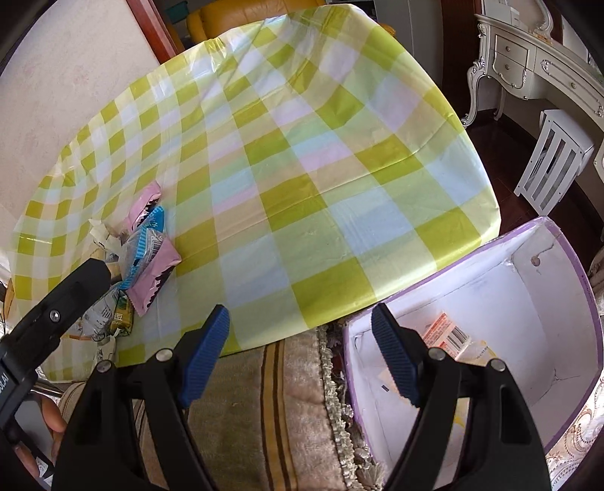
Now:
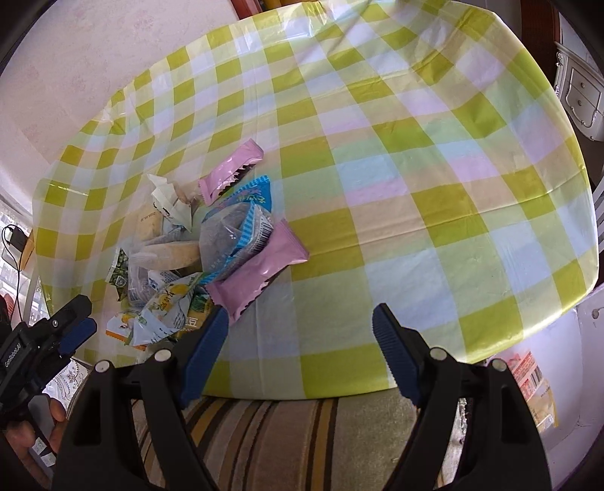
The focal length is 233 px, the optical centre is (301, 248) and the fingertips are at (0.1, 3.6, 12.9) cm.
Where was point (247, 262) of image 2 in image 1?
[145, 269]
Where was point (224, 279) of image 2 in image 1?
[135, 283]
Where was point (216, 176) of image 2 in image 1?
[133, 213]
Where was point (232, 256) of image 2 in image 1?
[135, 266]
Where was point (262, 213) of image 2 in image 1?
[153, 233]
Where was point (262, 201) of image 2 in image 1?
[155, 225]
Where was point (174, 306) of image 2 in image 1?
[102, 304]
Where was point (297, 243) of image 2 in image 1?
[175, 249]
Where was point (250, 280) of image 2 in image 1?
[146, 280]
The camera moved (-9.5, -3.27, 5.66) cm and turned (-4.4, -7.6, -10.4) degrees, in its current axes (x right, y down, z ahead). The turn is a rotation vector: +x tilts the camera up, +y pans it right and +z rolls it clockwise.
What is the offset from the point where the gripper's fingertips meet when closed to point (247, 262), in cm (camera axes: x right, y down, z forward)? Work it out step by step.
Same point in image 1: (145, 269)
Lens distortion: too large to triangulate
Estimated depth ≈ 16.8 cm
Right of the camera = (x - centre x) · depth / focal length = (247 - 301) · 16.8 / 233 = -3.9 cm
Down from the camera = (y - centre y) · depth / focal length = (262 - 248) · 16.8 / 233 = 1.0 cm
From the fingertips = (right, down, depth) - fingertips = (-3.9, 1.0, 16.8) - (0.1, 3.6, 12.9) = (-4.0, -2.6, 3.9) cm
Would closing now pinch that exact spot? no
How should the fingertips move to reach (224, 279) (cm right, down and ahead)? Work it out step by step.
Same point in image 1: (135, 283)
Lens distortion: too large to triangulate
Estimated depth ≈ 17.0 cm
Right of the camera ≈ -5.8 cm
Down from the camera ≈ 2.3 cm
From the fingertips = (right, down, depth) - fingertips = (-5.8, 2.3, 17.0) - (0.1, 3.6, 12.9) = (-5.9, -1.3, 4.1) cm
Would closing now pinch that exact spot? no
